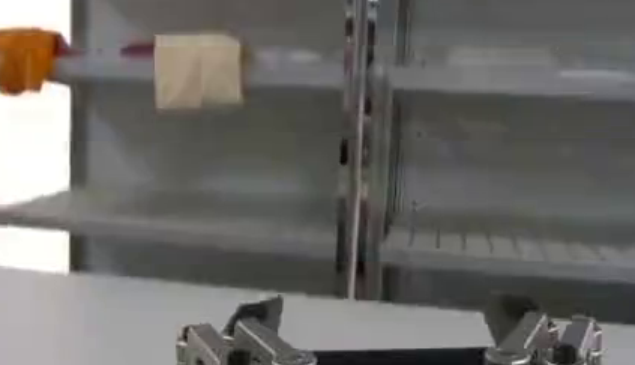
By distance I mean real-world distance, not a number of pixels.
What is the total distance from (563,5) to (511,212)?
56.5 centimetres

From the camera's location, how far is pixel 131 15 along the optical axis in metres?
1.57

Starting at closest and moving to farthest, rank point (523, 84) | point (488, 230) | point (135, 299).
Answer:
point (135, 299), point (523, 84), point (488, 230)

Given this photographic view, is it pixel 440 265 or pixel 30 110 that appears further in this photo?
pixel 30 110

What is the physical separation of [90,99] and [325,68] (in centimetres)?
89.9

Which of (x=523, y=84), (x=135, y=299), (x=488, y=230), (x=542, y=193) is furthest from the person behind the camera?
(x=542, y=193)

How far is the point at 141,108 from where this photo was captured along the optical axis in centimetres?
156.6

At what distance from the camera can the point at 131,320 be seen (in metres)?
0.54

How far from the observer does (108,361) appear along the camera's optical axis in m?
0.46

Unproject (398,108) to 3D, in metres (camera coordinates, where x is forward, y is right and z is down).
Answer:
(1.365, 0.226, -0.202)

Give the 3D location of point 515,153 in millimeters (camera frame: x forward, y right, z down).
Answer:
(1308, 541, -78)

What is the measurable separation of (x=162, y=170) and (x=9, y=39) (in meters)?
0.52

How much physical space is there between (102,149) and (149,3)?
46.2 centimetres

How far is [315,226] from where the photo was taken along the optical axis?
1203 millimetres

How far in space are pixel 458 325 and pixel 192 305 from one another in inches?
11.88

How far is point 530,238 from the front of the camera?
112.2 cm

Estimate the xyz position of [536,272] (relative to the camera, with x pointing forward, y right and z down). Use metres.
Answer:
(0.974, 0.452, 0.185)

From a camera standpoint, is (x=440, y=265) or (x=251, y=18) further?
(x=251, y=18)

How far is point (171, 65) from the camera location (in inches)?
44.09

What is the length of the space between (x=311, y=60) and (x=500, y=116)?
0.55 m

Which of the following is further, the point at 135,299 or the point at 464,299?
the point at 464,299

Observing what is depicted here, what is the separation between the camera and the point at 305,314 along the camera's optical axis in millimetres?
559

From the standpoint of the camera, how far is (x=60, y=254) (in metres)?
1.93
